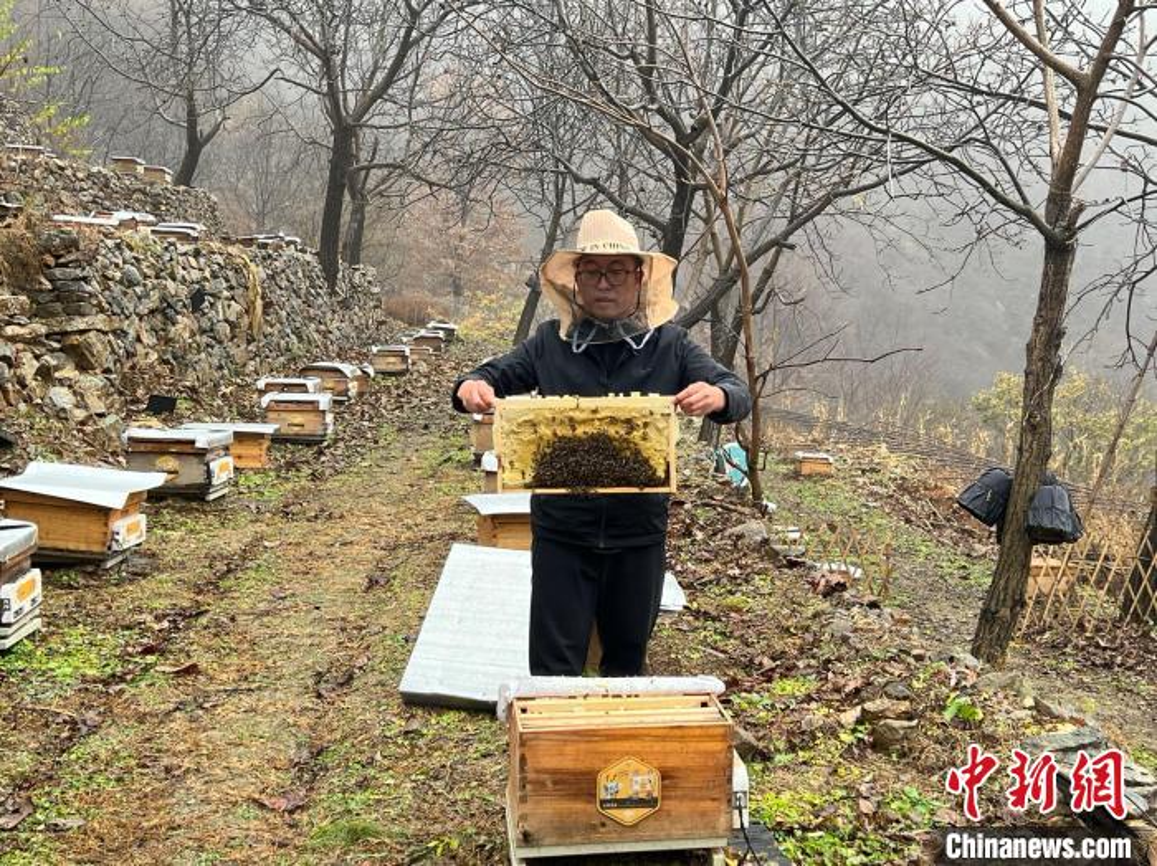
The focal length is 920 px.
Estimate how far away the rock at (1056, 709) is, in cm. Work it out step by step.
Edge pixels: (1033, 702), (1085, 724)
Real span ≈ 25.1 cm
Apparent span = √((1085 - 1033)² + (724 - 702)²) = 56 px
Depth = focal length × real span / apparent span = 920 × 25.1 / 56 = 412.4 cm
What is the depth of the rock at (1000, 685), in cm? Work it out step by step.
Edge pixels: (976, 681), (1031, 689)
Real span ≈ 26.4 cm
Apparent span = √((1031 - 976)² + (689 - 681)²) = 56 px
Depth = focal length × real span / apparent span = 920 × 26.4 / 56 = 433.7 cm
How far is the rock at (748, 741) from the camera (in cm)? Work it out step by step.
Edge pixels: (734, 723), (766, 760)
Real span ≈ 19.2 cm
Apparent span = √((766 - 734)² + (760 - 723)²) = 49 px
Depth = focal length × real span / apparent span = 920 × 19.2 / 49 = 360.5 cm
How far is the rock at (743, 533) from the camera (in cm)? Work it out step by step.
Edge pixels: (727, 539), (764, 524)
Real span ≈ 30.8 cm
Apparent span = √((764 - 727)² + (539 - 524)²) = 40 px
Depth = focal length × real span / apparent span = 920 × 30.8 / 40 = 708.4 cm
